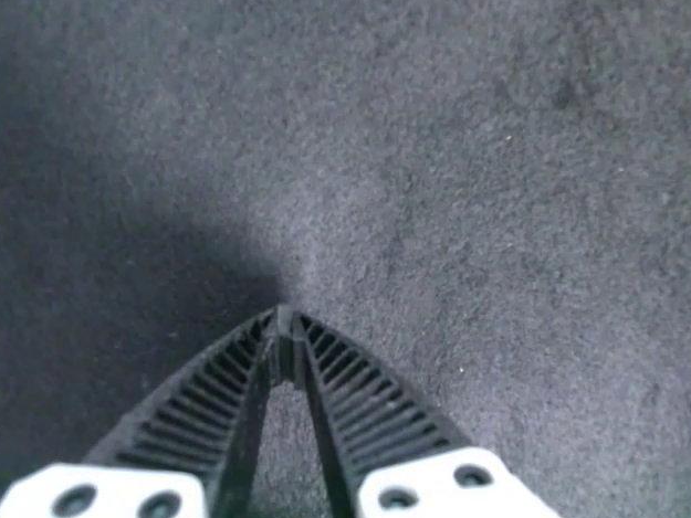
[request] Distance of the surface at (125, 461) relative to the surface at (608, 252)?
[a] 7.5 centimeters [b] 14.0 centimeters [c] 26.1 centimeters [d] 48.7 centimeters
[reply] b
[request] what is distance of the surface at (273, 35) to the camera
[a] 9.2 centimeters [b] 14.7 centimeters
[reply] b
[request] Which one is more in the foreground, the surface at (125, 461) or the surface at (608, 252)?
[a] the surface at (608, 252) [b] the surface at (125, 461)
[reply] b
